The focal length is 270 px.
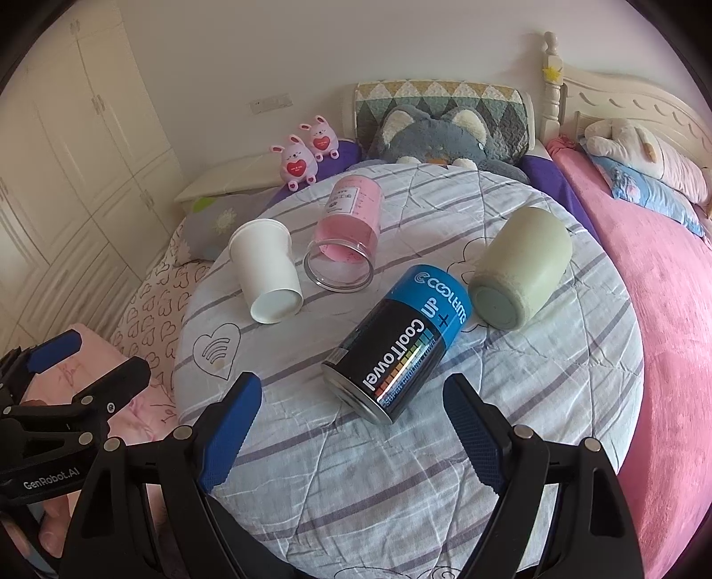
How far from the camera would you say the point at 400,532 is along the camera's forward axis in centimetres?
13.5

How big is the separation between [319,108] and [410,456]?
4.591 ft

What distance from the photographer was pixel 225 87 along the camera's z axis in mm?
1033

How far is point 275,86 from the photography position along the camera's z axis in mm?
1004

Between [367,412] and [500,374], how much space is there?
11.3 centimetres

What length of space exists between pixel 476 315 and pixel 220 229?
1.080 m

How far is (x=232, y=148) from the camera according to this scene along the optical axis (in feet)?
4.506

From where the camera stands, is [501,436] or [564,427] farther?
[564,427]

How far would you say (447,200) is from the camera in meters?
0.346

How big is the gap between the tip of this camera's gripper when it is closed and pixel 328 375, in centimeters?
4.5

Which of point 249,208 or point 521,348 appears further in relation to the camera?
point 249,208

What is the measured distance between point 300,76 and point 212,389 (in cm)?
136.1

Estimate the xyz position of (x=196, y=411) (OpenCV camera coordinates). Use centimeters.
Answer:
(-14.8, 10.2, 21.9)

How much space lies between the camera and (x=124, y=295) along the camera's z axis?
1.330 meters

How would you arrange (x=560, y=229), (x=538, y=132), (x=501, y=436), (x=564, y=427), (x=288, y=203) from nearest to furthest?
(x=501, y=436), (x=564, y=427), (x=560, y=229), (x=288, y=203), (x=538, y=132)

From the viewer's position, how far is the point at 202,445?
2.58 inches

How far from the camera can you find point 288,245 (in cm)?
27.6

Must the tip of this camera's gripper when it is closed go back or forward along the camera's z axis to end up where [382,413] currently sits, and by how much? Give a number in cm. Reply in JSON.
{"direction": "forward", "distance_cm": 2.6}

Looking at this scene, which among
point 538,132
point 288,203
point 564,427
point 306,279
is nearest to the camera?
point 564,427

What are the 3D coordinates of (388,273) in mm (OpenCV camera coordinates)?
(39, -33, 281)

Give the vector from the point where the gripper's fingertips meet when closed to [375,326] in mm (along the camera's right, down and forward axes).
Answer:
(15, -23, 47)

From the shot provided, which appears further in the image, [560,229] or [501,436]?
[560,229]

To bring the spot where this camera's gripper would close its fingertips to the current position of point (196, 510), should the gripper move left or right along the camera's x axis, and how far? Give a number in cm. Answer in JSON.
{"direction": "left", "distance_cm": 3.7}

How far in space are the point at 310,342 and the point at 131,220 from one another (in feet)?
6.018

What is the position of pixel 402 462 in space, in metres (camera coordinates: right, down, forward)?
(0.037, 0.110, 0.168)

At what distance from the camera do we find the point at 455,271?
0.265 m

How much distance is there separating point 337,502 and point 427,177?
1.427 feet
